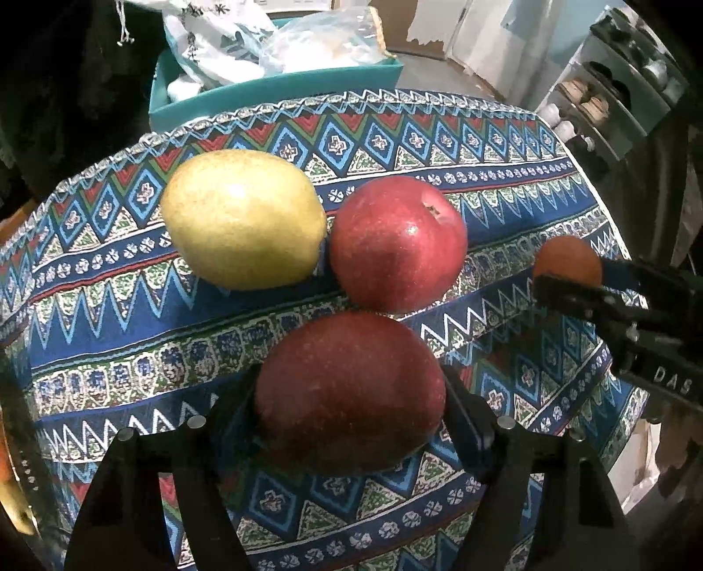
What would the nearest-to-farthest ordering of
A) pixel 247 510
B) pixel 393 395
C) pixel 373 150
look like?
pixel 393 395, pixel 247 510, pixel 373 150

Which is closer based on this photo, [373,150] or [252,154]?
[252,154]

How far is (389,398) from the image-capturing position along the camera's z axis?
78 millimetres

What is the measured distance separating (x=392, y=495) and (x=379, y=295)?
0.11m

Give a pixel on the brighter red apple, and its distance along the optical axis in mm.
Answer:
[398,243], 106 mm

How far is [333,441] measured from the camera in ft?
0.25

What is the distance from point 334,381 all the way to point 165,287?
0.12m

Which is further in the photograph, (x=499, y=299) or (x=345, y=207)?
(x=499, y=299)

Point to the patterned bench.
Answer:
[505, 211]

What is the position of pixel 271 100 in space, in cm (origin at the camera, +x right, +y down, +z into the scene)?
(-9.7, -24.2, 25.9)

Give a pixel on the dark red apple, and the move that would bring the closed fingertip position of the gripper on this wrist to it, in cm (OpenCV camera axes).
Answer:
(351, 391), offset (0.1, -0.6, -5.3)

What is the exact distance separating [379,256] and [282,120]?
0.14 metres

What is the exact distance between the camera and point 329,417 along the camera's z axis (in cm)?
7.6

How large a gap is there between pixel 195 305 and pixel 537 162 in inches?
14.07

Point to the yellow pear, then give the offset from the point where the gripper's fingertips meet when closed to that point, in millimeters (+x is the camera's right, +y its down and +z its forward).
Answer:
(242, 219), offset (-41, -64, -35)

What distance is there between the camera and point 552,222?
210mm

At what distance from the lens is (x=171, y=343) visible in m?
0.12

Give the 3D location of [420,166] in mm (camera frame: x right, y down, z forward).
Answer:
(57, -105, 195)

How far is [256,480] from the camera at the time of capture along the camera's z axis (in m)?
0.11

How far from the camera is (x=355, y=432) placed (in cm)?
7.6

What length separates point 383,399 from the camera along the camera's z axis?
78 mm
